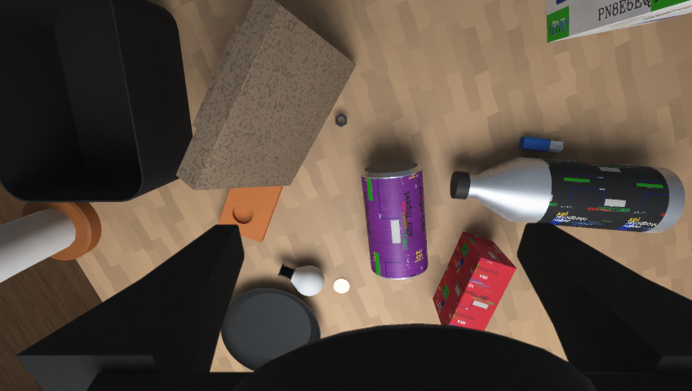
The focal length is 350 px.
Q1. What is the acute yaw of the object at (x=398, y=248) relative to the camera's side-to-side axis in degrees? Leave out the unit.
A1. 83

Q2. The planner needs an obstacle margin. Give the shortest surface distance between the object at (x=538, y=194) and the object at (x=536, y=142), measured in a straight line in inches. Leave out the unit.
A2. 0.5

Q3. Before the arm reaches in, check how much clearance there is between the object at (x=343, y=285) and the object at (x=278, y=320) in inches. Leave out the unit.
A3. 1.5

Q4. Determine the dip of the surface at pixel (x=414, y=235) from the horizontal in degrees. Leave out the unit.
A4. 31

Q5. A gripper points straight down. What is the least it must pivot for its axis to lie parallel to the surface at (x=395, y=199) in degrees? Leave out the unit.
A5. 90

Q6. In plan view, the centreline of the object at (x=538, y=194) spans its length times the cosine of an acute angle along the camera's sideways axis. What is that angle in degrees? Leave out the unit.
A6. 4

